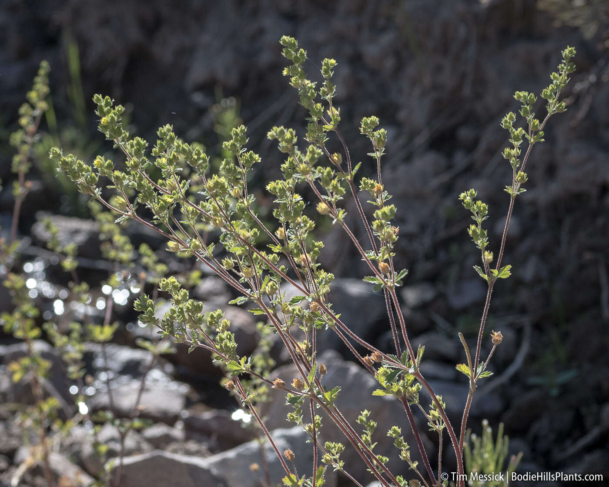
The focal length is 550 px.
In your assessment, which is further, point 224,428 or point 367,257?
point 224,428

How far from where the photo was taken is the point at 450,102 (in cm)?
522

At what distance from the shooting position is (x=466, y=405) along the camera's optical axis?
1478 mm

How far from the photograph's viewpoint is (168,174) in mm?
1470

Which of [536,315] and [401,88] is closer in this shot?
[536,315]

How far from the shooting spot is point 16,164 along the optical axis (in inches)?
117

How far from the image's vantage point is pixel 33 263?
5.71m

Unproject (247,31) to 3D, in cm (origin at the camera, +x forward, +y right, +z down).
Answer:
(739, -76, -284)

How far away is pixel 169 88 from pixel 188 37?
0.77 metres

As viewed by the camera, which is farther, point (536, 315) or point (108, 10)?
point (108, 10)

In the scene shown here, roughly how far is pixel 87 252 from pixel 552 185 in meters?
4.45

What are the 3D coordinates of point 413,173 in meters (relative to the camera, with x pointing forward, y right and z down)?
(4.90, 0.97, -0.62)

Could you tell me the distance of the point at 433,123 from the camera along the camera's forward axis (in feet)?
17.1

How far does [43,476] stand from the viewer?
3.20 meters

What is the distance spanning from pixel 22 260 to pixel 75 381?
1.87 metres

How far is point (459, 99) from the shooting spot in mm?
5156

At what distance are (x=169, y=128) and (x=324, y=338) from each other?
2.79m

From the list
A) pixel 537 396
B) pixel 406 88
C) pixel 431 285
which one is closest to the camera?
pixel 537 396

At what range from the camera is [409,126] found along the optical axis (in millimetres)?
5367

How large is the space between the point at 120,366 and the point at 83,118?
12.0 ft

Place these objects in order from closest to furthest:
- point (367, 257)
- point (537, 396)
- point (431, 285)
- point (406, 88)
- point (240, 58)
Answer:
point (367, 257) → point (537, 396) → point (431, 285) → point (406, 88) → point (240, 58)

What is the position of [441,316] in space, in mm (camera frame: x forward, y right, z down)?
(4078, 1008, 537)

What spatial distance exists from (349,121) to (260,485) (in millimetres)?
4225
